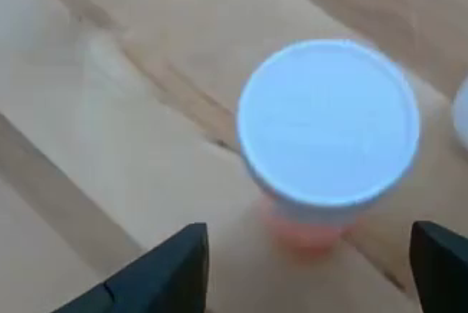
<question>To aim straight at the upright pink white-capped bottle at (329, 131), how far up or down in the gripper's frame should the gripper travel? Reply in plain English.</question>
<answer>In tool coordinates, the vertical delta from the gripper's pointing axis to the upright pink white-capped bottle at (329, 131) is 36 mm up.</answer>
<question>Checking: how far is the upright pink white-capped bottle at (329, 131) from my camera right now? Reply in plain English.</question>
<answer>Looking through the camera, the upright pink white-capped bottle at (329, 131) is about 67 mm away.</answer>
